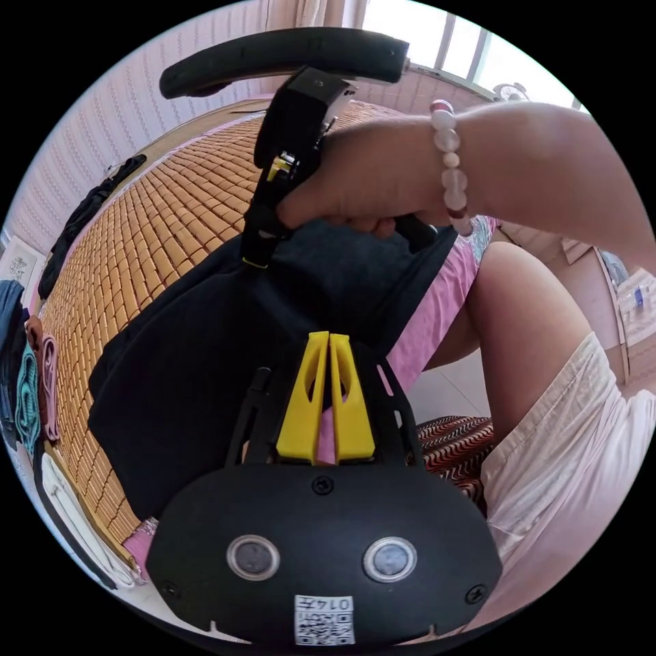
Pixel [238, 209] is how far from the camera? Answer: 30.0 cm
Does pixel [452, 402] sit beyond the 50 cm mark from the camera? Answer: Yes
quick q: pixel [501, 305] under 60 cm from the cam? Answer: Yes
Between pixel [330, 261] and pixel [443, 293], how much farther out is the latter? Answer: 4.3 cm
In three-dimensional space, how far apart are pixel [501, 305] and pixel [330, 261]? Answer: 33.3 cm
